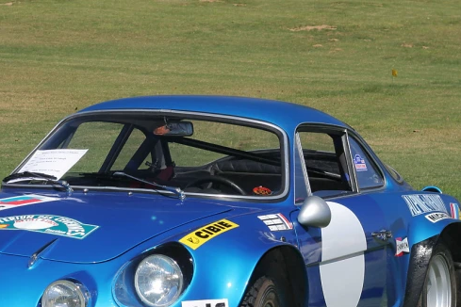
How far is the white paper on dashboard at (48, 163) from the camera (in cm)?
1098.2
